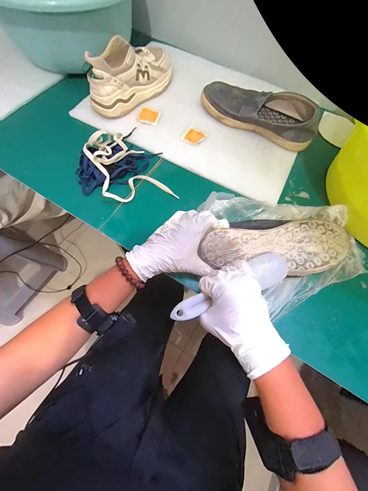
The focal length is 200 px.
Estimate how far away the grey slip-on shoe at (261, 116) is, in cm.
46.1
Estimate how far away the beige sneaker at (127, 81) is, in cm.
46.9
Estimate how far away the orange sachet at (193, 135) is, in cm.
46.5
